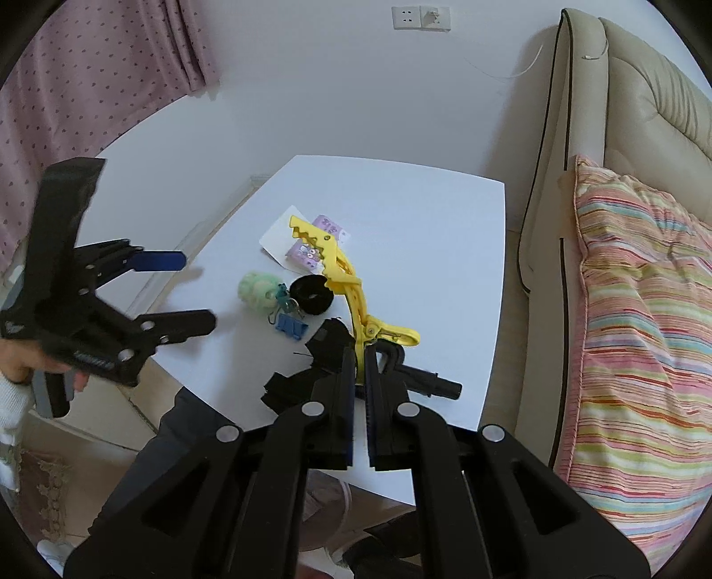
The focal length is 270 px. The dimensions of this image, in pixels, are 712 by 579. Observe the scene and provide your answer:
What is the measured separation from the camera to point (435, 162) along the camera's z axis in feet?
2.851

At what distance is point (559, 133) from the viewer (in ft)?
1.552

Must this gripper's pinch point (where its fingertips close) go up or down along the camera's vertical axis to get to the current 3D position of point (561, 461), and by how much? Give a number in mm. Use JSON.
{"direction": "down", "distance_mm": 178}

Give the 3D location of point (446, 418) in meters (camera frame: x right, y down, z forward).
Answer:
(0.064, 0.091, 0.171)

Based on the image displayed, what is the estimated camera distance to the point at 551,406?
0.319 meters

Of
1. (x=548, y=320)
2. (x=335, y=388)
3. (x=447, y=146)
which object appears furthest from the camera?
(x=447, y=146)

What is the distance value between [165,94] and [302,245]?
1188mm

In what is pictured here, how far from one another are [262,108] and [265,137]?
146 mm

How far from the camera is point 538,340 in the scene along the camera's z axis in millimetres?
496

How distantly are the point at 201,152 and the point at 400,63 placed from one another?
2.945ft

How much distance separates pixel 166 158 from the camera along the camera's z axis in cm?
82.3

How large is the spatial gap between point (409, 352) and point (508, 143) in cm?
83.2

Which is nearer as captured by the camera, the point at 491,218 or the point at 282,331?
the point at 282,331

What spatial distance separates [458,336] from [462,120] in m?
0.798

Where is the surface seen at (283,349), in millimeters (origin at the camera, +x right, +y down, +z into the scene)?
(-61, 50, 219)

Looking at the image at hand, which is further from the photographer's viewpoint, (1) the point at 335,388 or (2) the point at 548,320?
(2) the point at 548,320

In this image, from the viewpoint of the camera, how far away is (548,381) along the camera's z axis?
370 mm

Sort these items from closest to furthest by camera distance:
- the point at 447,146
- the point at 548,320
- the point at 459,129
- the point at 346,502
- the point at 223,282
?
the point at 223,282 → the point at 346,502 → the point at 548,320 → the point at 459,129 → the point at 447,146

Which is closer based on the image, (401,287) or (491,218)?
(401,287)

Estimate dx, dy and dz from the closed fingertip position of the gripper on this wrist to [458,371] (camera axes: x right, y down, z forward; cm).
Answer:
(7.6, 2.5, 6.1)

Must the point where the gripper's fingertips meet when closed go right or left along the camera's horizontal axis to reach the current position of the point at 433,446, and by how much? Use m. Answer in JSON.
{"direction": "right", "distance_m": 0.019}

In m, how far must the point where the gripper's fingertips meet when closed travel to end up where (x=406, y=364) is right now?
0.082

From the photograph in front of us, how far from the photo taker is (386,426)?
75mm

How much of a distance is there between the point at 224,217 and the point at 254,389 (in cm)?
124.6

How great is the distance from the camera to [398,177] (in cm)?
35.2

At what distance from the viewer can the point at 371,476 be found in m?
0.153

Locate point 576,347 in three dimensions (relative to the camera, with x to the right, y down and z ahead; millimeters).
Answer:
(325, 85, 299)
